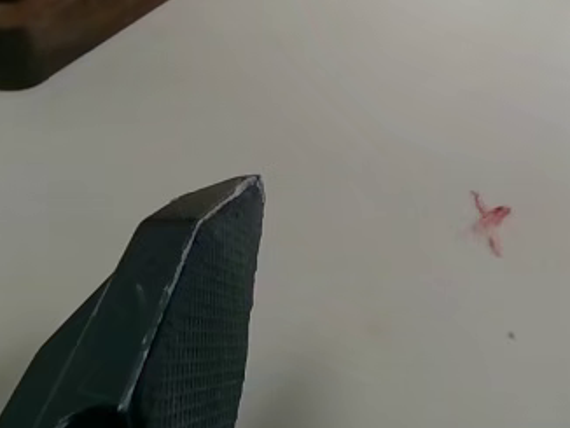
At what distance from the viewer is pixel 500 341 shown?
0.487 feet

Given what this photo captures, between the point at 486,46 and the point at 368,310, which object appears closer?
the point at 368,310

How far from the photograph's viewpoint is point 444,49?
20.8 cm

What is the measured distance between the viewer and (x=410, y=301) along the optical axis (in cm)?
15.3

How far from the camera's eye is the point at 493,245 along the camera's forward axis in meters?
0.164

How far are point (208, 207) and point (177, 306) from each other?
18mm

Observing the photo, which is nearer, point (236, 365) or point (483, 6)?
point (236, 365)

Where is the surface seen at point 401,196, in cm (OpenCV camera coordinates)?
(2.9, -0.4, 17.1)

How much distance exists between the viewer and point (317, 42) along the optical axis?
0.205m

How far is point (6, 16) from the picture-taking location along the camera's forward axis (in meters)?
0.169

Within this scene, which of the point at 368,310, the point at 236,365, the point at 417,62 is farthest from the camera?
the point at 417,62

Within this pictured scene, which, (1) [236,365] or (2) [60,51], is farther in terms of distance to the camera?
(2) [60,51]

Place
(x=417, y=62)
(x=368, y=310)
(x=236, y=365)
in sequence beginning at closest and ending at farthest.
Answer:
(x=236, y=365)
(x=368, y=310)
(x=417, y=62)

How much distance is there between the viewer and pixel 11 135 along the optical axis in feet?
0.568

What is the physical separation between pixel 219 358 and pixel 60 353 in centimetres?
2.1

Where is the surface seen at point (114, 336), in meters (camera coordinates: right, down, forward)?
(-0.015, 0.011, 0.068)

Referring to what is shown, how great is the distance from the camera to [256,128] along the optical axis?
18.1 centimetres

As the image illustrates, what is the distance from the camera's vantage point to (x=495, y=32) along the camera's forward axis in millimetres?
216

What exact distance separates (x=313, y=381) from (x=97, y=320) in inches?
2.96

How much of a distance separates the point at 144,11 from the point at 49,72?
0.036 meters

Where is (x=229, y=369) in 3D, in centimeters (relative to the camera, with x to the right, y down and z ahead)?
(-0.6, 1.9, 8.9)

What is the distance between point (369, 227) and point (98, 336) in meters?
0.103
